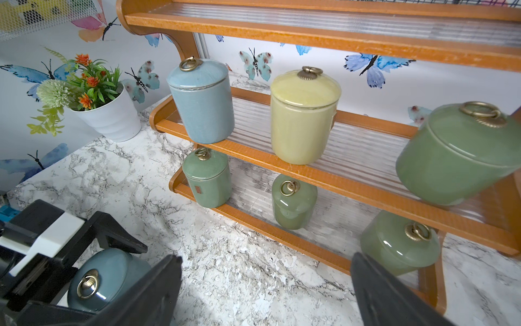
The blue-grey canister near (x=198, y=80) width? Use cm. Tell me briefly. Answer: 7.4 cm wide.
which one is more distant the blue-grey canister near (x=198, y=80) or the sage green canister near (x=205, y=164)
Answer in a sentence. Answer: I'd go with the sage green canister.
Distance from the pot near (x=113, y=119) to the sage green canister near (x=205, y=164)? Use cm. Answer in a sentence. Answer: They're about 33.5 cm apart.
